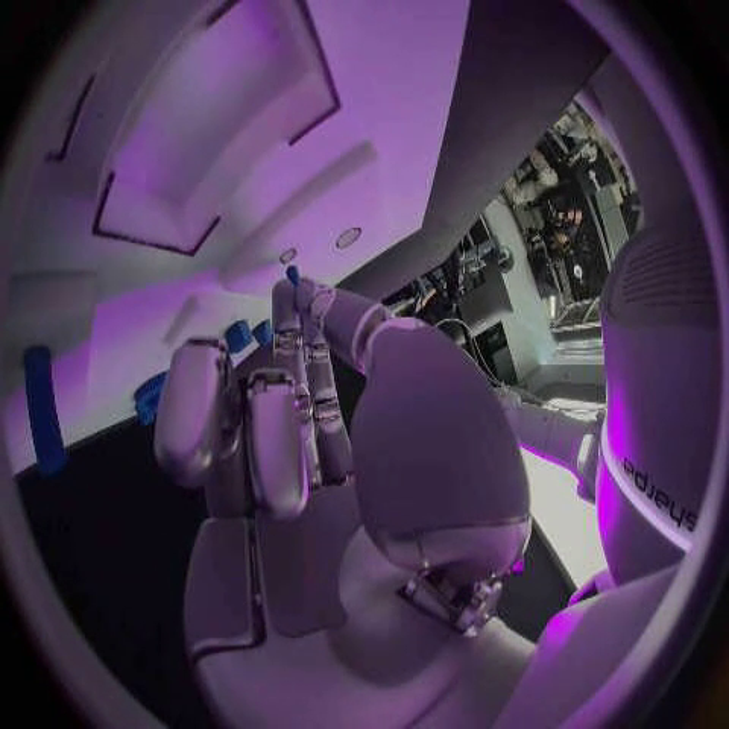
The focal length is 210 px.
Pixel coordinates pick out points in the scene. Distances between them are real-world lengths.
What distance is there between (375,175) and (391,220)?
0.235ft

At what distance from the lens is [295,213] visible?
9.6 centimetres

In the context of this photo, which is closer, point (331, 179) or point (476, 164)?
point (331, 179)

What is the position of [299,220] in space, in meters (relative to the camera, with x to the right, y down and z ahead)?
(-0.034, -0.065, 0.104)

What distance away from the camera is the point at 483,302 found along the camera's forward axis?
1428 millimetres

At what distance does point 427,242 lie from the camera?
1.052 ft

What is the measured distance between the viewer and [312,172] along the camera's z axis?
0.080 metres

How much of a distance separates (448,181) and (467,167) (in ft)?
0.071

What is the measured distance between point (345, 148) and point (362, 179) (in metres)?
0.028

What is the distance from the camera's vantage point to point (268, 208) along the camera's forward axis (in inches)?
3.32

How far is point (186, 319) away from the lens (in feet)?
0.373

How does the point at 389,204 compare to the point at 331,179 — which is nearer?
the point at 331,179

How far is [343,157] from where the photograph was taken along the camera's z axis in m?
0.082

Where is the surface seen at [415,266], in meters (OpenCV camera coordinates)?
(0.131, -0.182, 0.448)

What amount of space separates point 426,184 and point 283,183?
12.6 centimetres

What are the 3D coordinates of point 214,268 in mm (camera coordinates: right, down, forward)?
(-82, -44, 95)

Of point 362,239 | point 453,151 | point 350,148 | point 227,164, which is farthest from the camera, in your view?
point 362,239

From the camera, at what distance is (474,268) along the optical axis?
142.4 cm

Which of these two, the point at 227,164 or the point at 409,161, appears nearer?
the point at 227,164

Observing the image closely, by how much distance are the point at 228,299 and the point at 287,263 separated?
0.049 meters

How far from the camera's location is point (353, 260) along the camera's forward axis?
0.699 ft

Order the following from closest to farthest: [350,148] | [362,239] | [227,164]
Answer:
1. [227,164]
2. [350,148]
3. [362,239]

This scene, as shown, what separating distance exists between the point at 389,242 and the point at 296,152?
173 millimetres
